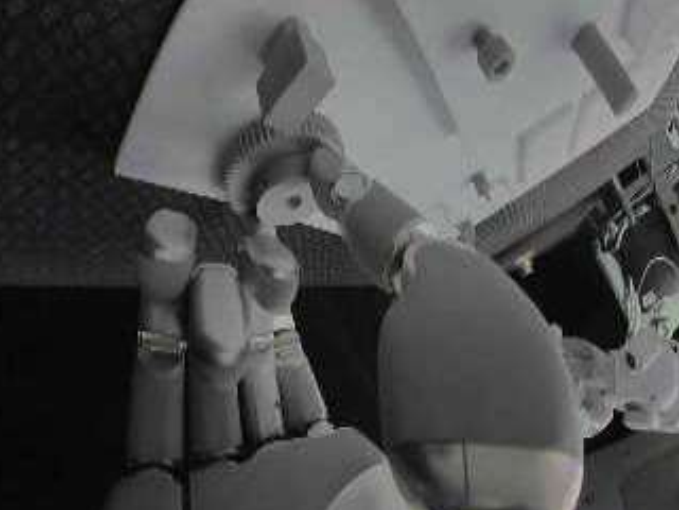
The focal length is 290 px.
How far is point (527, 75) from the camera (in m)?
0.115
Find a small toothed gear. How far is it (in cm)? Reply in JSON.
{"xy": [257, 154], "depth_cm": 11.1}
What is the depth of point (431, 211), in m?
0.264
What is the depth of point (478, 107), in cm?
13.0
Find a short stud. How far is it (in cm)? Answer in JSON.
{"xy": [495, 52], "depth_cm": 8.0}
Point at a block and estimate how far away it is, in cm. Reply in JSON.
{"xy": [298, 69], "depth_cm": 6.9}
